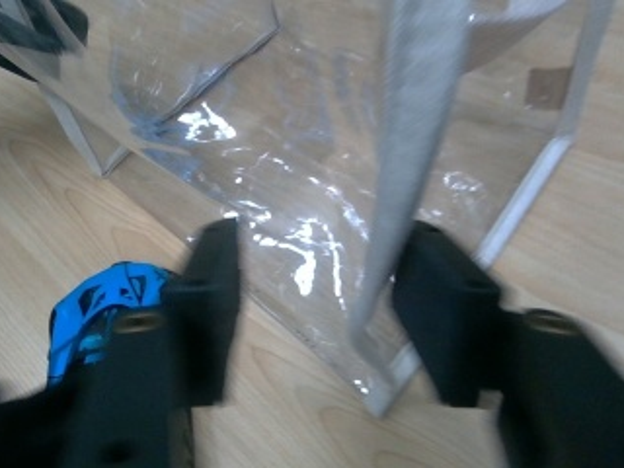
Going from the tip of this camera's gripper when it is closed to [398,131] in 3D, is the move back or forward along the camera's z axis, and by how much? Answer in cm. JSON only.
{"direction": "back", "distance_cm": 5.4}

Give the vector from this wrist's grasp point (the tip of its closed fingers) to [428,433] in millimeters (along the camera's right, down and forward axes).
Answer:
(53, 84, 83)

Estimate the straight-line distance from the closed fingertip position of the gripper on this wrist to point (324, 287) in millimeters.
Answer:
127

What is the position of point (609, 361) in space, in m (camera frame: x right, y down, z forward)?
(0.044, 0.019, 0.067)

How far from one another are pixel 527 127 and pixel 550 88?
0.140 feet

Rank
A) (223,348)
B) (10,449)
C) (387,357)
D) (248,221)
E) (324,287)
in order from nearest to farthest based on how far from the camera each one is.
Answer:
(10,449), (223,348), (387,357), (324,287), (248,221)

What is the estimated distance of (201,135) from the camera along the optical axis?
1.016 ft

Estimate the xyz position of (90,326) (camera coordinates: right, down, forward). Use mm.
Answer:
(-114, 48, 209)

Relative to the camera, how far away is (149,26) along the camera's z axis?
39.6 centimetres

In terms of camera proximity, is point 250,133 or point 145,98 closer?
point 250,133

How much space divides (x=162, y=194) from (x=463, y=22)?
0.258m

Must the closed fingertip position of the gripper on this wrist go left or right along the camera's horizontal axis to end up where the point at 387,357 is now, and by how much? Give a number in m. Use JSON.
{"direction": "right", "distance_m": 0.038}

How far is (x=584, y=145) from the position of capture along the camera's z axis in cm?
27.4

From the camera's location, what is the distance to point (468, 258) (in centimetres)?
8.6

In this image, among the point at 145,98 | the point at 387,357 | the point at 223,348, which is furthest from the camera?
the point at 145,98

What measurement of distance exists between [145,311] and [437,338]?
0.055 m

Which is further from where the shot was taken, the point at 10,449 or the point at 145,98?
the point at 145,98

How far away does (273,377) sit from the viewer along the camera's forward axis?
21.3cm

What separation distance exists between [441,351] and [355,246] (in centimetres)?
16.7

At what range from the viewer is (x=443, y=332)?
0.081 m

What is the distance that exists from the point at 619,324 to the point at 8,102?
1.544 ft

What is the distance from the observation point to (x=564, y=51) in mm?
322

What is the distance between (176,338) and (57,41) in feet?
0.699

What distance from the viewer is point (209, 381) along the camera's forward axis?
0.080 meters

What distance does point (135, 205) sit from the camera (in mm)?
279

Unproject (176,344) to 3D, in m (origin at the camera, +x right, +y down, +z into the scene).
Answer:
(-0.023, 0.019, 0.070)
